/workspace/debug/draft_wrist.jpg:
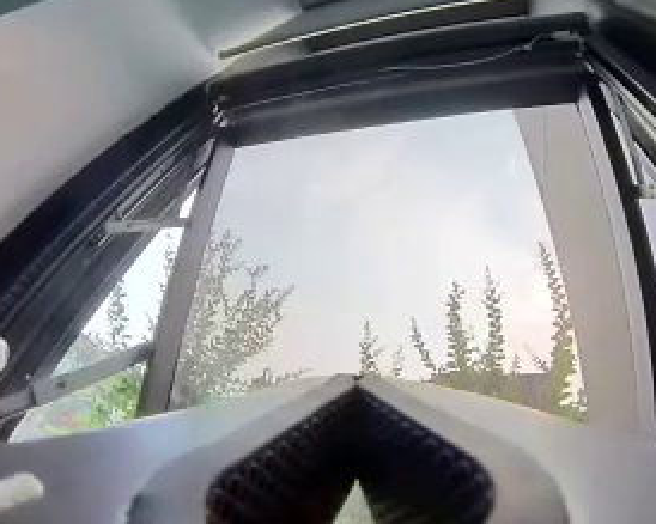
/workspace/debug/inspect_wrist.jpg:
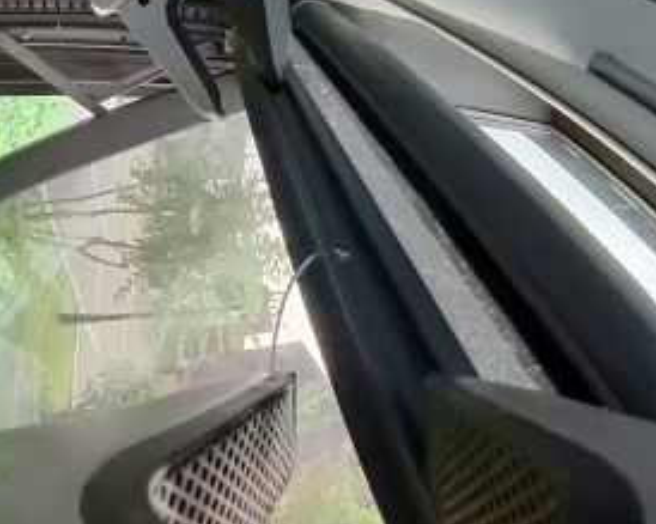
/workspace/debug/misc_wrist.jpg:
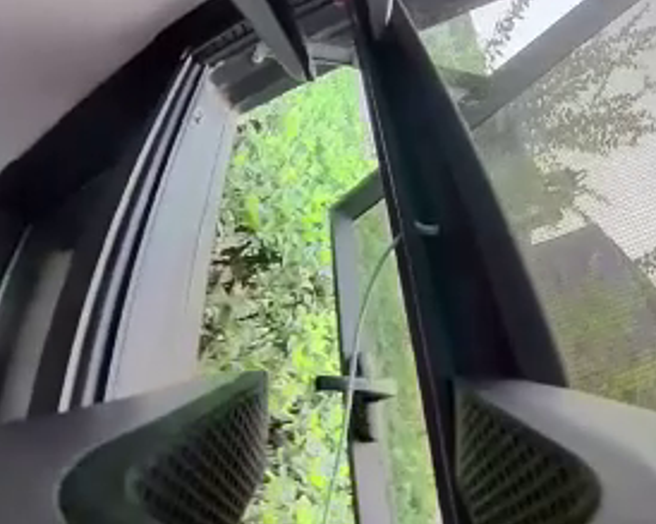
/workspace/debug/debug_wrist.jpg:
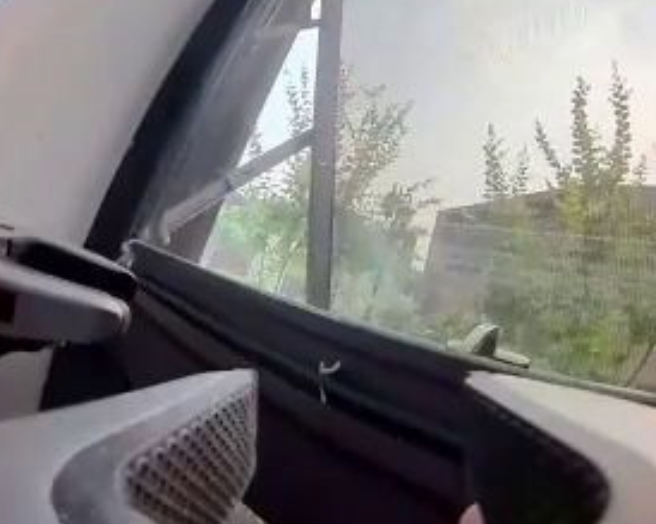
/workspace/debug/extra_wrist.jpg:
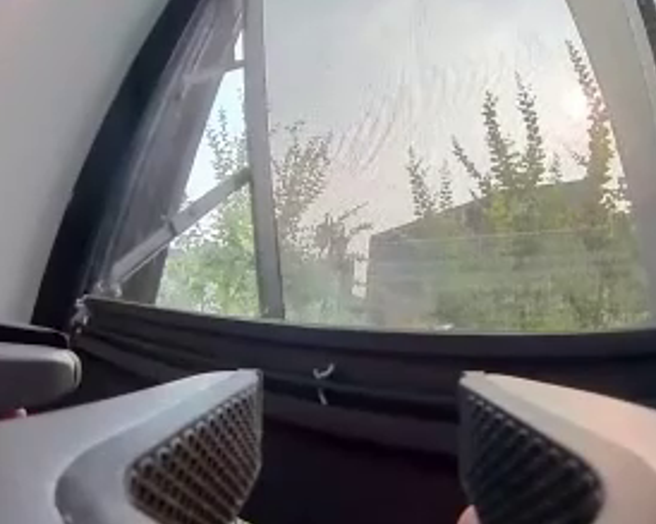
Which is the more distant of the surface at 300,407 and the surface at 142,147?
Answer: surface at 142,147
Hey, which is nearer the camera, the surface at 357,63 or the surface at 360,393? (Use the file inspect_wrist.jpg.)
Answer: surface at 360,393
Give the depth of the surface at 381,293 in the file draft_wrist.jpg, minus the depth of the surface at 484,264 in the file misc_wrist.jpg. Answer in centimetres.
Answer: 38.1
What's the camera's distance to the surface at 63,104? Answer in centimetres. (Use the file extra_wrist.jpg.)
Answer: 39.0
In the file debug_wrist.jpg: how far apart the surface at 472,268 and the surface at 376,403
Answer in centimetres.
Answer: 38.8
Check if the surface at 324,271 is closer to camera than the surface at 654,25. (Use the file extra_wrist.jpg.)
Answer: no
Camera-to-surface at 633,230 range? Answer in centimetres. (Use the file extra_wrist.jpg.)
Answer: 39.2
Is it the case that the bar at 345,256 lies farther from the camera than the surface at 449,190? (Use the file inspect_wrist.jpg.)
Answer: no
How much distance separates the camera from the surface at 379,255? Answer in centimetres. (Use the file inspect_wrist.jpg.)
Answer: 13.0
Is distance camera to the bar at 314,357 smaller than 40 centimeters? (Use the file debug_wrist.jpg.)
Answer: yes
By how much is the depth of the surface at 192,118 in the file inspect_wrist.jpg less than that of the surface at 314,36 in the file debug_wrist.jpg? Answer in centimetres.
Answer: 19.8
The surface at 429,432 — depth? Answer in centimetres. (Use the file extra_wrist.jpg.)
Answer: 16.9
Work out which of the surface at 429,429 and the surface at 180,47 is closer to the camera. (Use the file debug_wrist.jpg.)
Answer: surface at 429,429
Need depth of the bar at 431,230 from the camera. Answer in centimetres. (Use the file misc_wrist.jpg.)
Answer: 11.9
